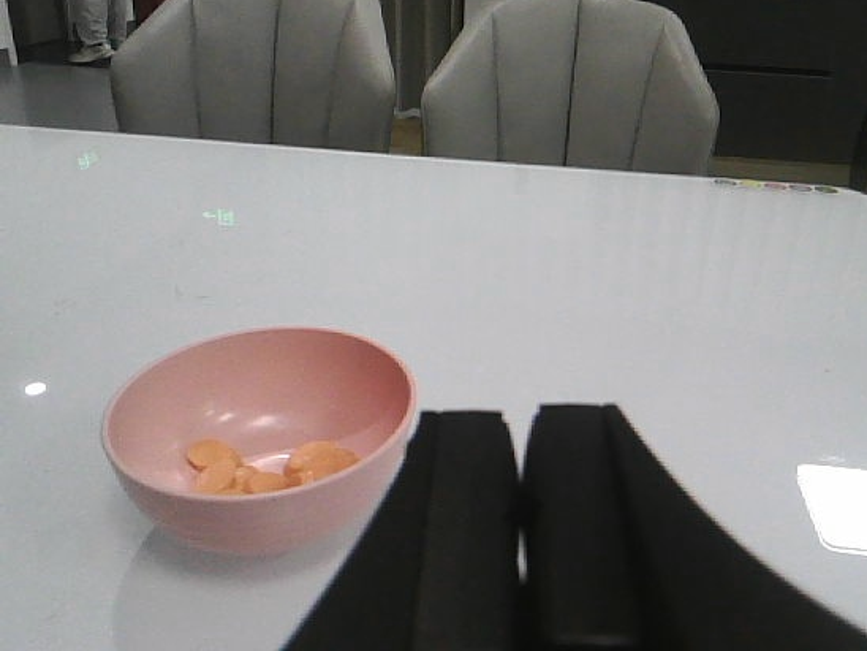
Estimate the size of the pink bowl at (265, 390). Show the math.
Real size ~ 12.5 cm
Edge pixels: (123, 486), (413, 389)
Apparent size = sqrt((413 - 123)**2 + (486 - 389)**2) = 306 px
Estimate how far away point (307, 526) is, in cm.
30.8
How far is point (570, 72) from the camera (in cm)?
132.9
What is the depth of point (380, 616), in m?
0.071
